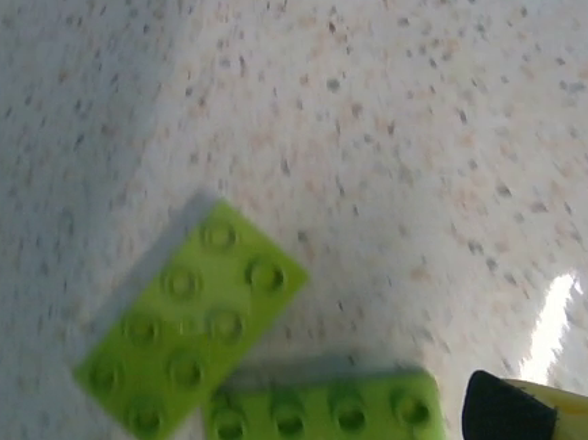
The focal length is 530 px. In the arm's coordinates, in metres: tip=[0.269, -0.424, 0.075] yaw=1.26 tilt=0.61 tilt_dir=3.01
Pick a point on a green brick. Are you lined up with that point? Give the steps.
Green brick: pixel (228, 280)
Going straight down, the gripper lands at: (246, 366)
Offset right in the picture: about -0.005 m
Offset up in the picture: about 0.022 m
Picture right, in the arm's axes = (cos(yaw), sin(yaw)) = (cos(1.26), sin(1.26)) = (0.306, 0.952)
Picture up, in the arm's axes = (-sin(yaw), cos(yaw)) = (-0.952, 0.306)
Move = offset right * picture right + offset up * picture up = -0.005 * (0.306, 0.952) + 0.022 * (-0.952, 0.306) = (-0.022, 0.002) m
New position = tip + move = (0.269, -0.424) + (-0.022, 0.002) = (0.247, -0.422) m
Length of the move = sqrt((-0.022)^2 + 0.002^2) = 0.022 m
Lined up (within 0.02 m)? 0.022 >= 0.02, so no
